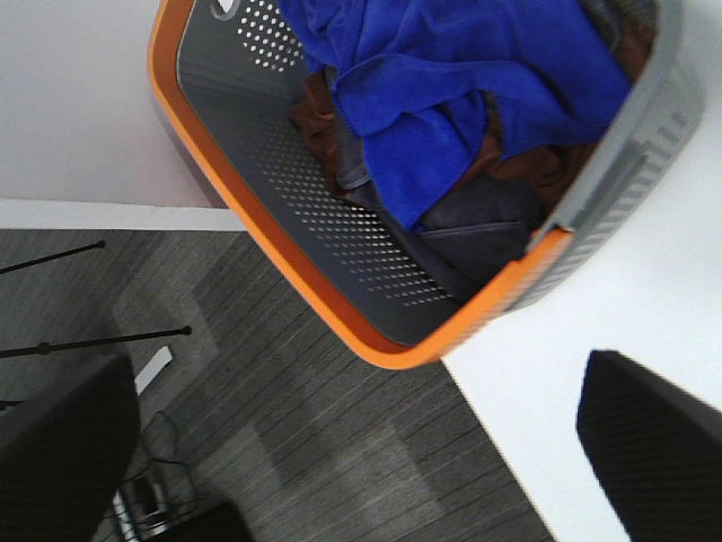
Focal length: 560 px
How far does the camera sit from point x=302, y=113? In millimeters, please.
564 mm
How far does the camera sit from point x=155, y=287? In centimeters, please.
217.4 cm
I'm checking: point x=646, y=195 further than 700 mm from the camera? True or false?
false
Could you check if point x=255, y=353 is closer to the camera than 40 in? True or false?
false
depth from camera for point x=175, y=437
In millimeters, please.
2112 mm
